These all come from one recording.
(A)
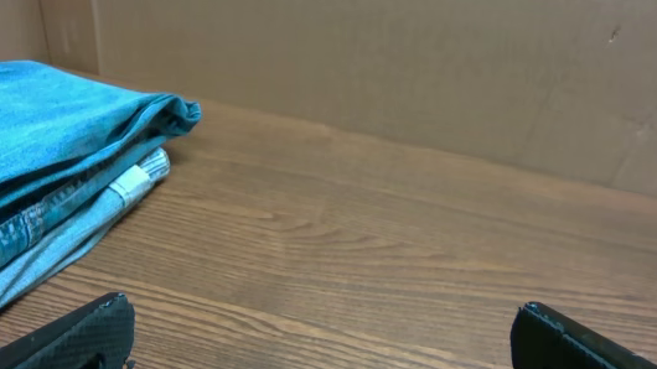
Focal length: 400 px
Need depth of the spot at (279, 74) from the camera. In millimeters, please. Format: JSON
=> {"estimate_mm": 604}
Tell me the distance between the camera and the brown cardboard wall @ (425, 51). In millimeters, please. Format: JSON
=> {"estimate_mm": 558}
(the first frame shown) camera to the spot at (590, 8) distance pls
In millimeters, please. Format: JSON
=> {"estimate_mm": 508}
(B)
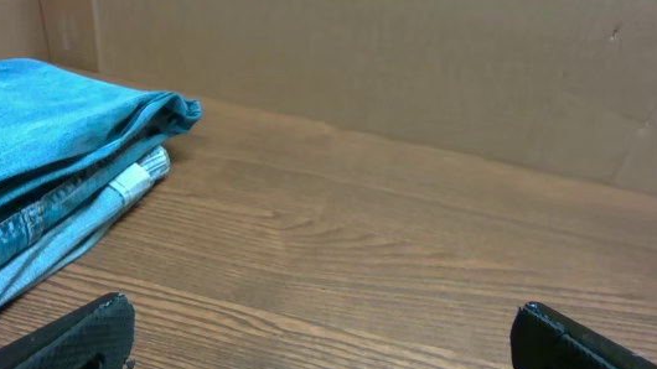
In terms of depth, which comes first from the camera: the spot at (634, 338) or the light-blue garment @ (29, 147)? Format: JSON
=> {"estimate": "light-blue garment @ (29, 147)"}
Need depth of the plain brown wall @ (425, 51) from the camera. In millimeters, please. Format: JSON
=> {"estimate_mm": 559}
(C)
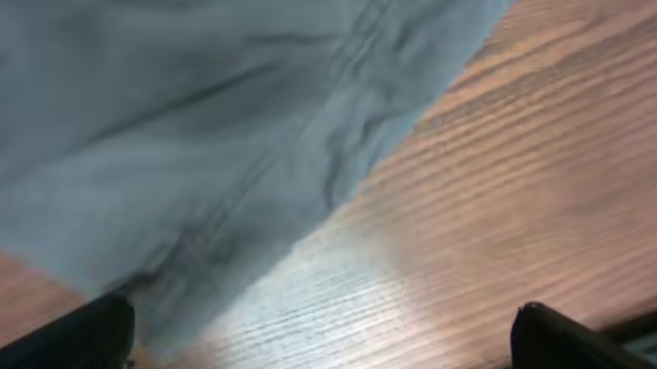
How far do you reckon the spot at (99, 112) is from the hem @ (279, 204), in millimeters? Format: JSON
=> {"estimate_mm": 101}
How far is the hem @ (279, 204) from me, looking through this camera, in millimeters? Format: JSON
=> {"estimate_mm": 219}
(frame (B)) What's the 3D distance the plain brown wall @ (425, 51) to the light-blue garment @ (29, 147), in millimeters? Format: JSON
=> {"estimate_mm": 474}
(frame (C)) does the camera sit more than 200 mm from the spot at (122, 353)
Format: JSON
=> {"estimate": false}
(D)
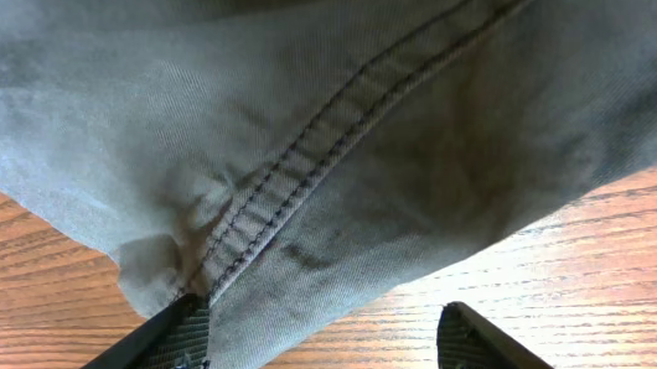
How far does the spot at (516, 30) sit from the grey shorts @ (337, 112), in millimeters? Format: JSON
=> {"estimate_mm": 40}
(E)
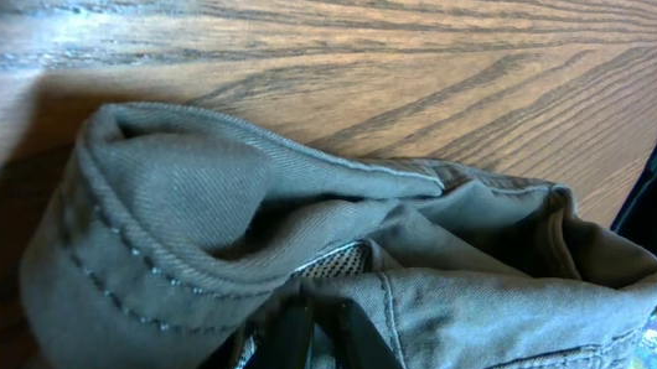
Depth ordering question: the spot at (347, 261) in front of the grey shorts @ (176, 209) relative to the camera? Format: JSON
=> {"estimate": false}
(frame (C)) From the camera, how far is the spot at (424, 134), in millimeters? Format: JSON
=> {"estimate_mm": 227}
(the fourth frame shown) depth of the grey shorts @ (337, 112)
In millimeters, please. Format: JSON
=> {"estimate_mm": 92}
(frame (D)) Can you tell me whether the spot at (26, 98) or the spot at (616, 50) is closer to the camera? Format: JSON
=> {"estimate": "spot at (616, 50)"}
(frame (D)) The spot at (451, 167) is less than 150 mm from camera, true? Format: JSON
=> {"estimate": true}
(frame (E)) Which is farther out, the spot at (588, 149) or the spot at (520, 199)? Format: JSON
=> {"estimate": "spot at (588, 149)"}
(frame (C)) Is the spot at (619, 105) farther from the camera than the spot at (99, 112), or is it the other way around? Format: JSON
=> {"estimate": "spot at (619, 105)"}
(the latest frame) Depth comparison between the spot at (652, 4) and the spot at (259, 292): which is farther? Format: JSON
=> {"estimate": "spot at (652, 4)"}
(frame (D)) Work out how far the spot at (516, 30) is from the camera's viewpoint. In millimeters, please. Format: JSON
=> {"estimate_mm": 78}
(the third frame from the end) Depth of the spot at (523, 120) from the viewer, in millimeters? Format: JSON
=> {"estimate_mm": 237}
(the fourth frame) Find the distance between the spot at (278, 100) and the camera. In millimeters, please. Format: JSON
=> {"estimate_mm": 93}
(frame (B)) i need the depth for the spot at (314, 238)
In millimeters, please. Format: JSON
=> {"estimate_mm": 385}
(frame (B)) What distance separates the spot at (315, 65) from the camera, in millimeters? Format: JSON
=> {"estimate_mm": 589}
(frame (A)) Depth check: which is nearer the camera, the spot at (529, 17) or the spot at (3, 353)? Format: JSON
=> {"estimate": "spot at (3, 353)"}
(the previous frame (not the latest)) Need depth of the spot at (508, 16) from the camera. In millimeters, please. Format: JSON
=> {"estimate_mm": 77}
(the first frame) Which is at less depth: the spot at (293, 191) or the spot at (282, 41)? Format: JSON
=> {"estimate": "spot at (293, 191)"}
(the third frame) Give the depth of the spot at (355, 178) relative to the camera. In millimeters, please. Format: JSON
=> {"estimate_mm": 225}
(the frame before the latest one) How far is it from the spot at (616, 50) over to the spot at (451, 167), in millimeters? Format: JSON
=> {"estimate_mm": 40}
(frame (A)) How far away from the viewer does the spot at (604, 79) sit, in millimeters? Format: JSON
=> {"estimate_mm": 550}
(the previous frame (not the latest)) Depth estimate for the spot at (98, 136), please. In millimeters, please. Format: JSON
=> {"estimate_mm": 105}
